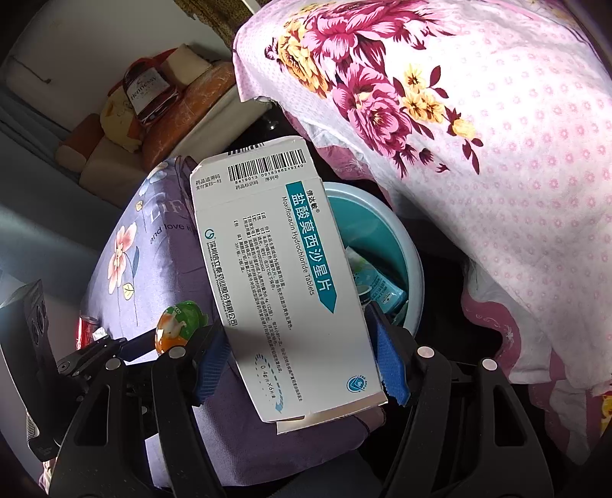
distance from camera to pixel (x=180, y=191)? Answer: It's roughly 405 millimetres from the lens.
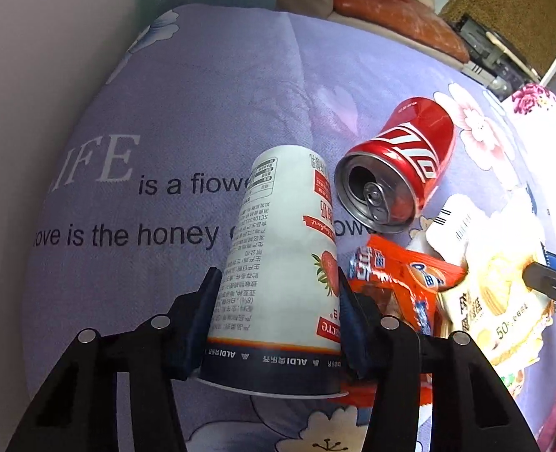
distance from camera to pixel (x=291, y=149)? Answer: It's roughly 114 millimetres from the lens.
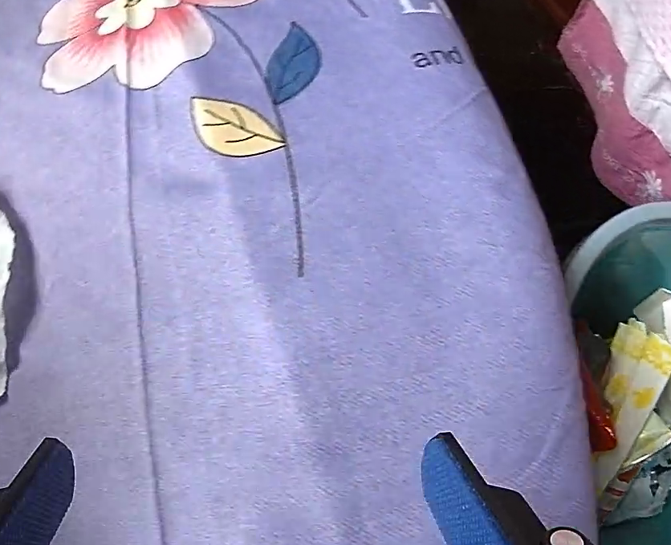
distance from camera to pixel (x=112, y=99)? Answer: It's roughly 241 millimetres from the lens.
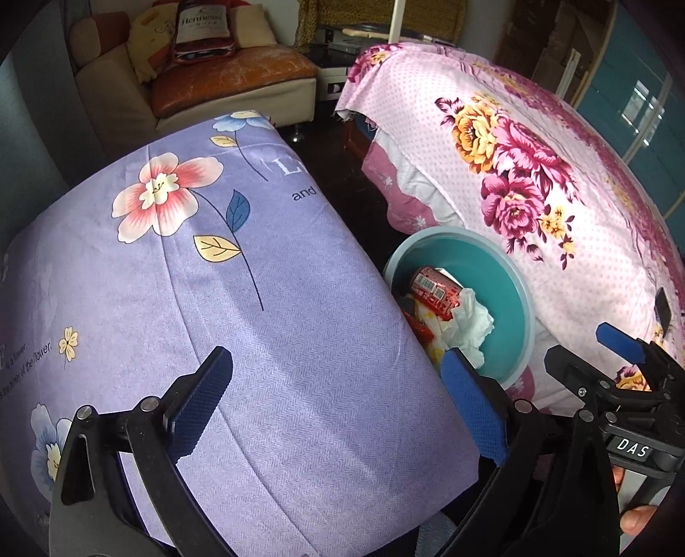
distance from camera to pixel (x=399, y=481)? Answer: It's roughly 157 millimetres from the lens.
